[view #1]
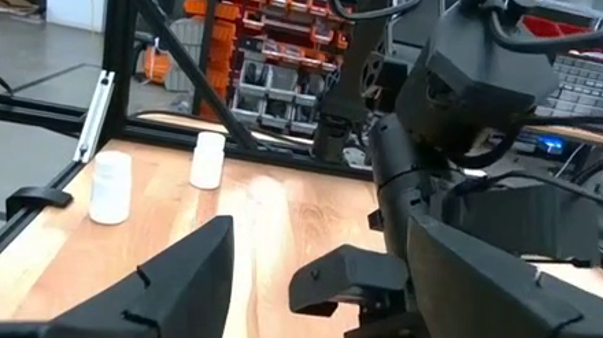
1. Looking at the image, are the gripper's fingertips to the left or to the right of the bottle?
right
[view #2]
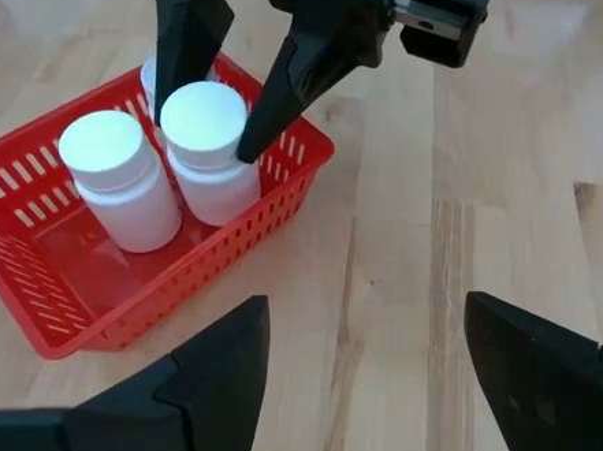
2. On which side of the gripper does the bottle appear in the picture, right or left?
left
